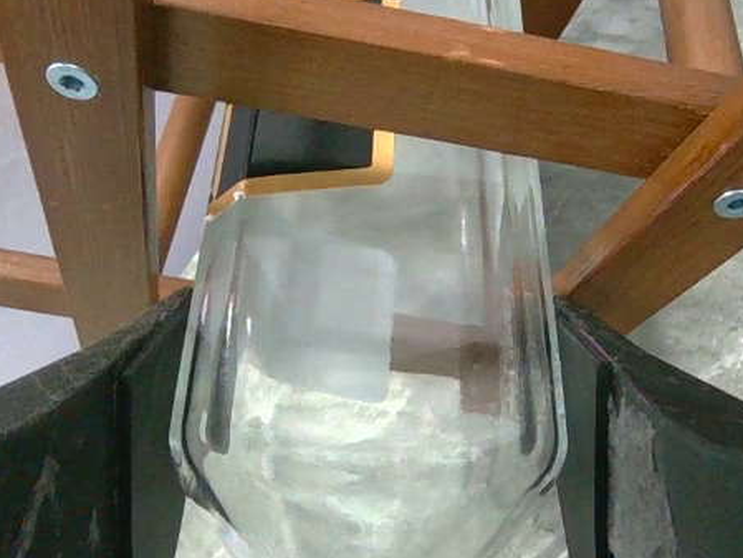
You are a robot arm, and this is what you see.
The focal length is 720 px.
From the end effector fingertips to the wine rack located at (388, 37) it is 0.062 m.
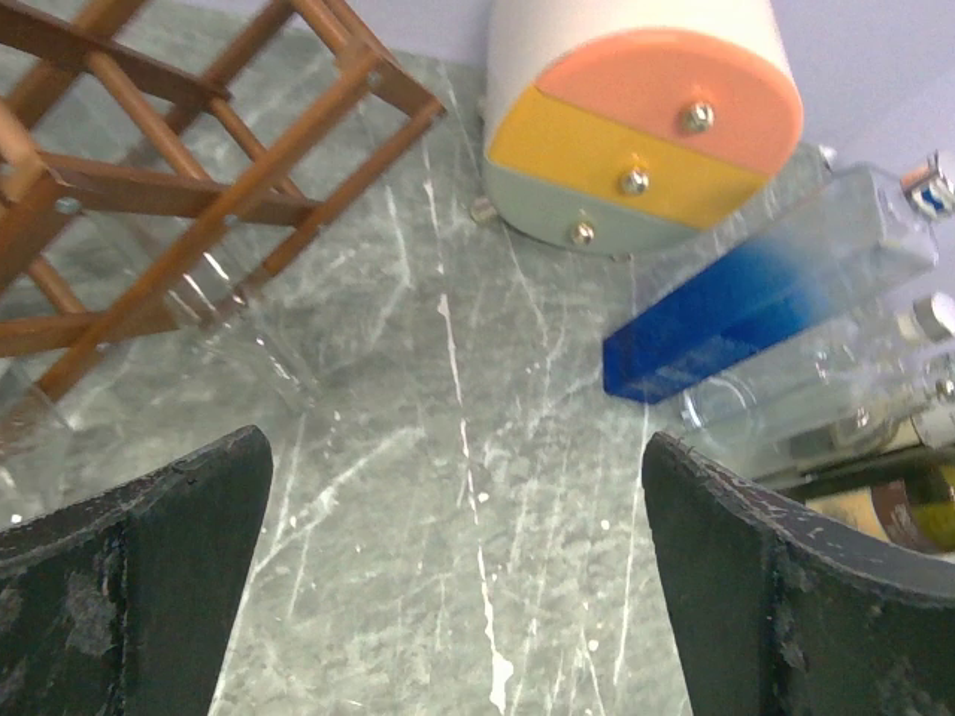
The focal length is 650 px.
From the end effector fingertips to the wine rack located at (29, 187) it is 0.194 m.
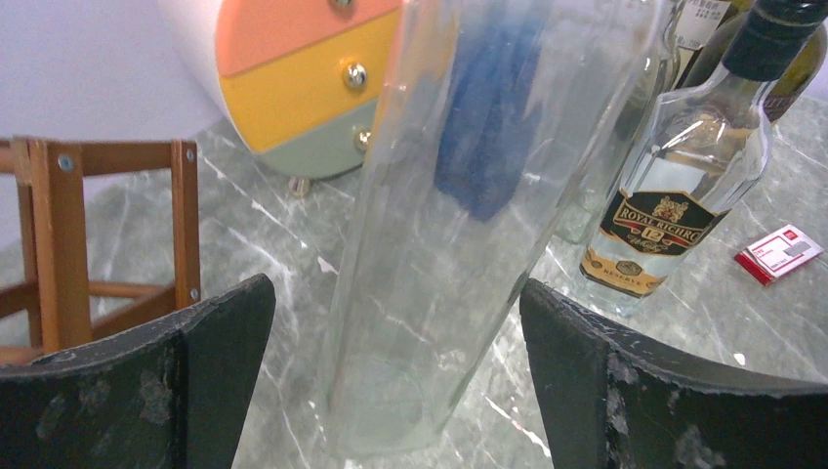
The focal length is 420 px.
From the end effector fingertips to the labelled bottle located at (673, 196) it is 0.209 m.
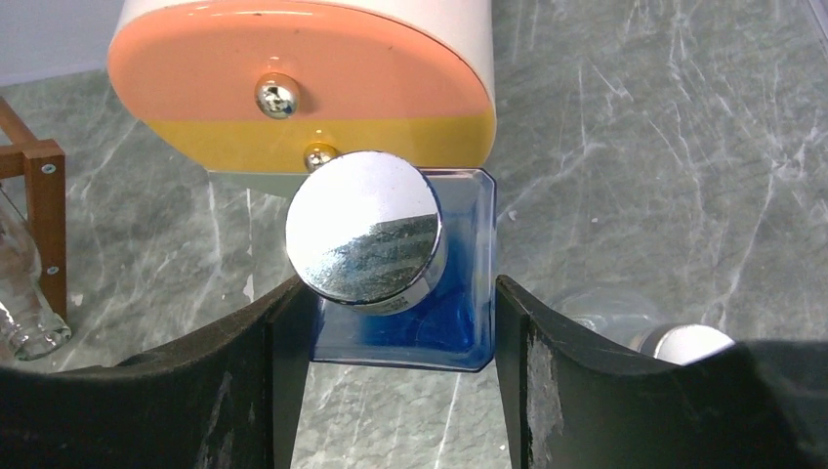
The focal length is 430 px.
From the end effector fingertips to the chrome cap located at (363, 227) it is 0.052 m.
